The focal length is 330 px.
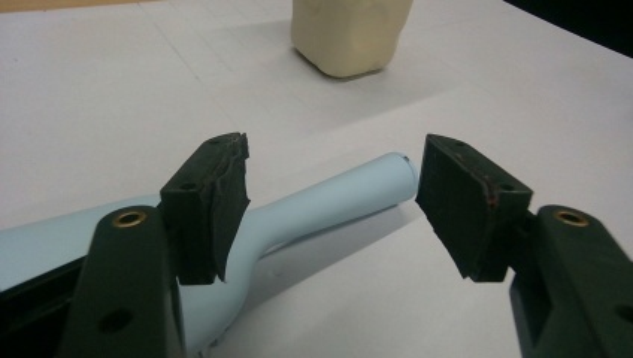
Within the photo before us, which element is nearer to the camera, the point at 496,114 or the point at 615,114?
the point at 496,114

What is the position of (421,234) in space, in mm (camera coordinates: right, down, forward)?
(62, 33, 191)

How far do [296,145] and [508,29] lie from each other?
15.79 inches

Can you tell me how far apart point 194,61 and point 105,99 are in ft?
0.262

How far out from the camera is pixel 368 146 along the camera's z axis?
0.773 ft

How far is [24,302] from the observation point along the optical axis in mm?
61

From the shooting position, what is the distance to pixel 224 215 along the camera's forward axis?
86 millimetres

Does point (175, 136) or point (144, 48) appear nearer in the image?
point (175, 136)

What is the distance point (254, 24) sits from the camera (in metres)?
0.340

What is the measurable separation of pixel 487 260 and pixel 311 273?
0.326 ft

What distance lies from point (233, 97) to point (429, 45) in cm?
24.3

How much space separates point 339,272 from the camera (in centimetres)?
16.7

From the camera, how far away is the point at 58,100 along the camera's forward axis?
0.221m

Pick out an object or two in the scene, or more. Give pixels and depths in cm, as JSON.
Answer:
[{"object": "pale blue brush", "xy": [321, 205], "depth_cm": 16.0}]

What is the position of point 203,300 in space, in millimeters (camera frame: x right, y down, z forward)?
(-40, 43, 114)

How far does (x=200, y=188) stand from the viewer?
7.5cm

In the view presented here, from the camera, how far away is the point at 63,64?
24.7cm

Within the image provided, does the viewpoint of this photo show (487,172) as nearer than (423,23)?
Yes
